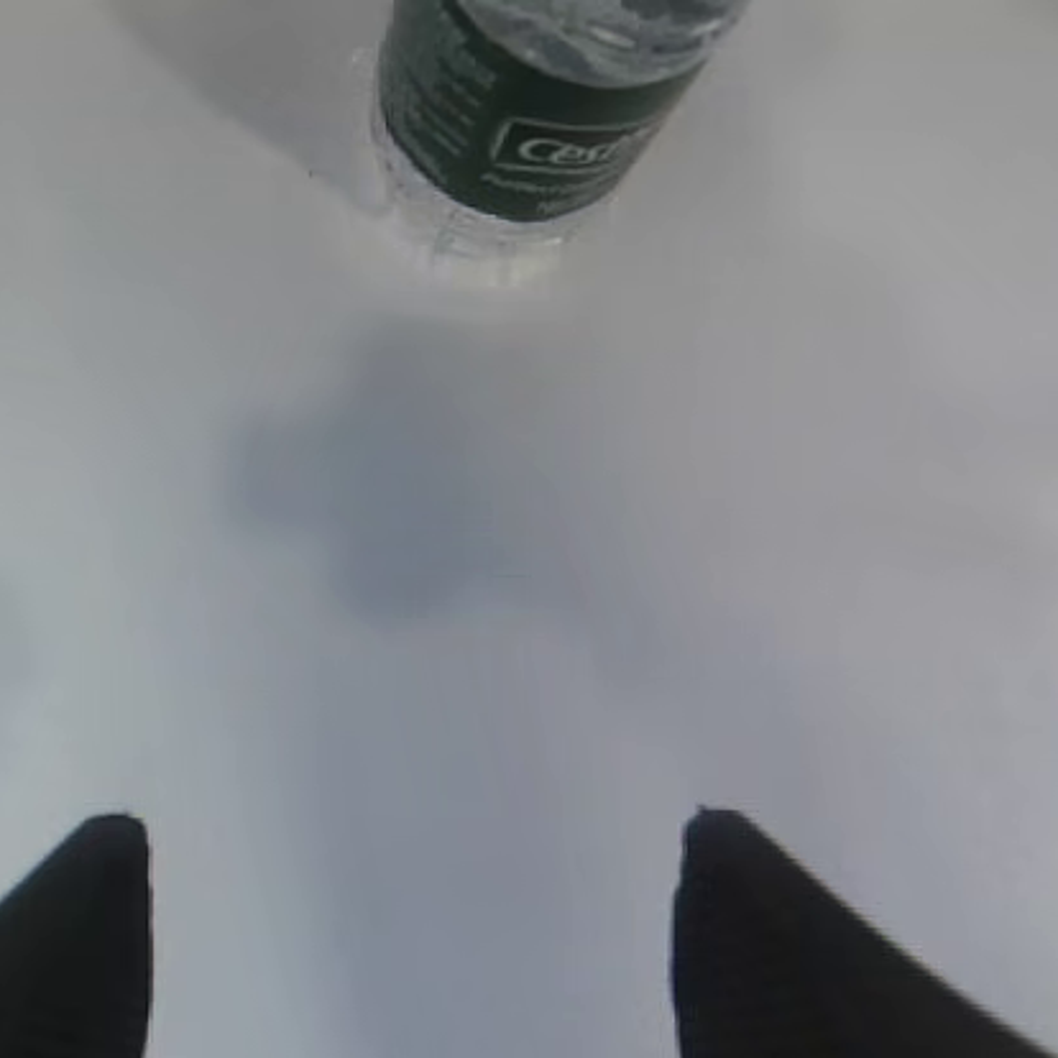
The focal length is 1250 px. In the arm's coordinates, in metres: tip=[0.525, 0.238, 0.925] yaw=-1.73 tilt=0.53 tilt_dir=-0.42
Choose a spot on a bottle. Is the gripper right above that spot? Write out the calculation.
Bottle: pixel (537, 113)
Spot straight below the gripper: (306, 828)
Error right in the image ≈ 0.028 m
Error up in the image ≈ 0.113 m
Image right, in the arm's axes = (cos(yaw), sin(yaw)) = (cos(-1.73), sin(-1.73)) = (-0.159, -0.987)
Image up, in the arm's axes = (-sin(yaw), cos(yaw)) = (0.987, -0.159)
Move = error right · image right + error up · image up = 0.028 · (-0.159, -0.987) + 0.113 · (0.987, -0.159) = (0.107, -0.046) m
New position = tip + move = (0.525, 0.238) + (0.107, -0.046) = (0.632, 0.192) m
Distance to move = √(0.107² + (-0.046)²) = 0.116 m
Lined up (within 0.02 m)? 0.116 ≥ 0.02, so no
